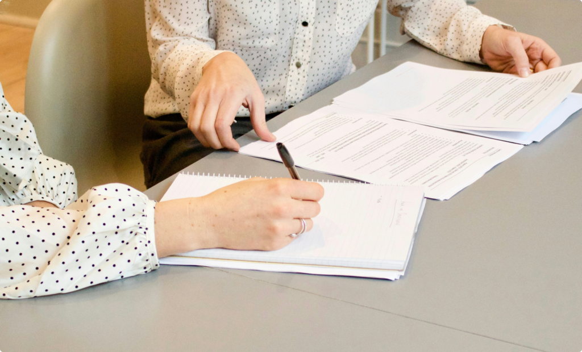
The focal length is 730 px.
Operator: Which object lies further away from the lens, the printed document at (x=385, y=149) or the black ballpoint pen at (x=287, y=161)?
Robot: the printed document
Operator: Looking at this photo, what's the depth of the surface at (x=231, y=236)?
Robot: 68.4 centimetres
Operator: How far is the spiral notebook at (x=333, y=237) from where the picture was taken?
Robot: 69.3 centimetres
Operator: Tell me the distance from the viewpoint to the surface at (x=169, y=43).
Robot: 99.3 centimetres
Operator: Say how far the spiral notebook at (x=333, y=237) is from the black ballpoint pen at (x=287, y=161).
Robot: 8.7 centimetres
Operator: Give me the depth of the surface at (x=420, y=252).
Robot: 67.8 centimetres
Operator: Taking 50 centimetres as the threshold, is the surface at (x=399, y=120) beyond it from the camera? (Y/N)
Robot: Y
